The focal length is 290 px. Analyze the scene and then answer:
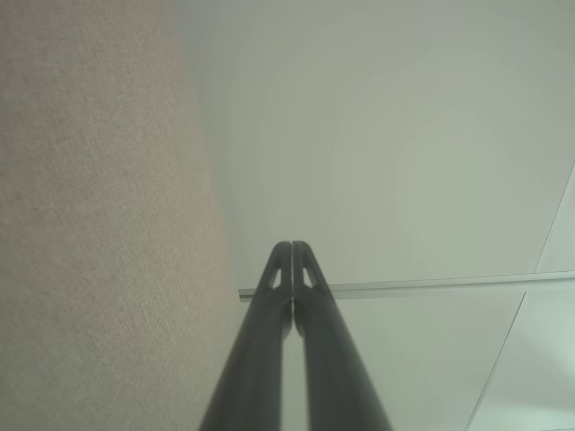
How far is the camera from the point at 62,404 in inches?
6.60

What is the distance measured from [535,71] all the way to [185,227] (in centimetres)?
65.9

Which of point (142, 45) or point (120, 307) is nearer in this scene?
point (120, 307)

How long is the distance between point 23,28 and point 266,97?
0.462 meters

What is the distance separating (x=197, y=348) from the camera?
34.4 cm

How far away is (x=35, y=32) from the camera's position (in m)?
0.150

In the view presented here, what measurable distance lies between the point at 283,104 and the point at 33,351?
531 millimetres

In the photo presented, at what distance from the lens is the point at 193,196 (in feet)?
1.153

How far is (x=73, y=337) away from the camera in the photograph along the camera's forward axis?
0.572 feet

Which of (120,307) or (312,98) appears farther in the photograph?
(312,98)

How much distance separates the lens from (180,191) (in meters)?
0.314

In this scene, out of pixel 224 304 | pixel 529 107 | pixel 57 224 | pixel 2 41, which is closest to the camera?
pixel 2 41

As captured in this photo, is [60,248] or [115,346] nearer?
[60,248]

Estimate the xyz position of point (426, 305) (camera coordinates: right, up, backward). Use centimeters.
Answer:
(39.1, -25.4, -82.4)

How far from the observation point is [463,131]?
0.573 m

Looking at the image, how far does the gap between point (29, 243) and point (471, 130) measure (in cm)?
67.8

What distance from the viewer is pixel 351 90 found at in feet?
1.824

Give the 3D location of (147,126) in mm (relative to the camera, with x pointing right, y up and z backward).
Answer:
(-122, 77, -256)

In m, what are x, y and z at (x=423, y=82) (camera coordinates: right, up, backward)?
(0.254, 0.249, -0.537)

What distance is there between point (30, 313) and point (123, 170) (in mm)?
109

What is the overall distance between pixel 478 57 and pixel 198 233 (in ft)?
1.855

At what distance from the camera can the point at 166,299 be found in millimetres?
276

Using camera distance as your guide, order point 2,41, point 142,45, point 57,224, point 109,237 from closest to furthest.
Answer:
1. point 2,41
2. point 57,224
3. point 109,237
4. point 142,45
